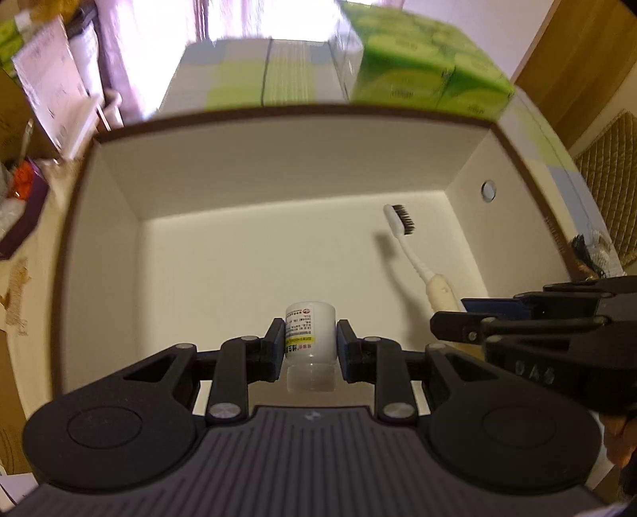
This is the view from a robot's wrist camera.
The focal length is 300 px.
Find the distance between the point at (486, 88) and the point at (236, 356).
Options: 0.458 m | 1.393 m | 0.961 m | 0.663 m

0.458 m

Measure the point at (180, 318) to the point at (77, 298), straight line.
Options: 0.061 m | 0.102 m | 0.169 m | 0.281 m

0.102 m

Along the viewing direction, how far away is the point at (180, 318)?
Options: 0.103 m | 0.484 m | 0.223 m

0.223 m

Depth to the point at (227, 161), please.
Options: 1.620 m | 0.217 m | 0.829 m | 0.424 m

0.217 m

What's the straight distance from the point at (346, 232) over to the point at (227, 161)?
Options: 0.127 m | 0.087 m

0.127 m

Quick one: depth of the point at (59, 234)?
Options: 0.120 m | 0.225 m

0.120 m

